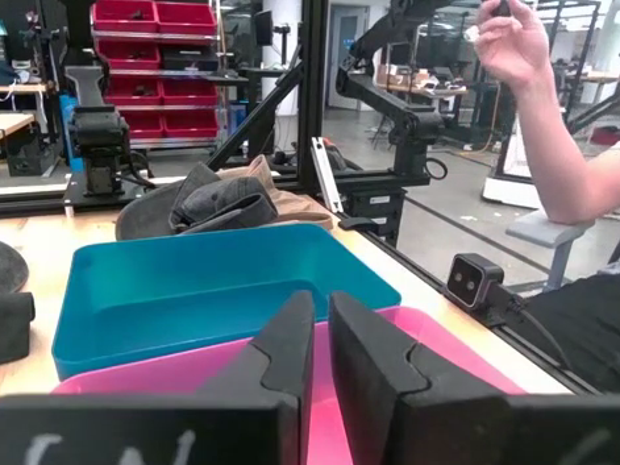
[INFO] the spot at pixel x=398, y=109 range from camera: 868 mm
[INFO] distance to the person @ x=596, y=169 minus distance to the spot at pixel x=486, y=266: 186 mm
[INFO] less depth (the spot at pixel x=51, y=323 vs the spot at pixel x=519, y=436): the spot at pixel x=519, y=436
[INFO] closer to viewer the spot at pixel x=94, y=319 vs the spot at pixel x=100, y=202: the spot at pixel x=94, y=319
